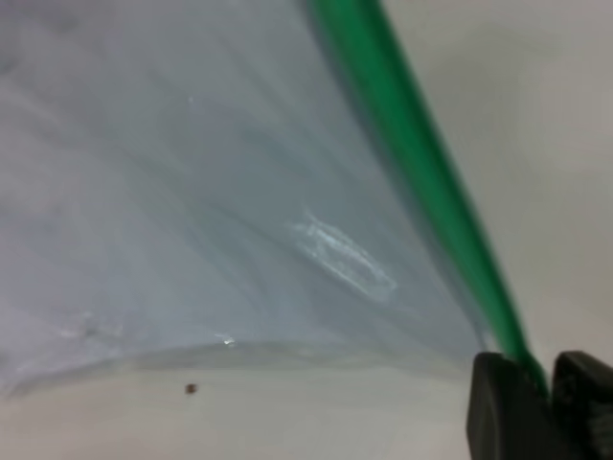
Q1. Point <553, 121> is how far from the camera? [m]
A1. 0.22 metres

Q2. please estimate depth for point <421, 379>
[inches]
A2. 8 inches

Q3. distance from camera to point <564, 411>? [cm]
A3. 12 centimetres

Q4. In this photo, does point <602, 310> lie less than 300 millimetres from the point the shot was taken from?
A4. yes

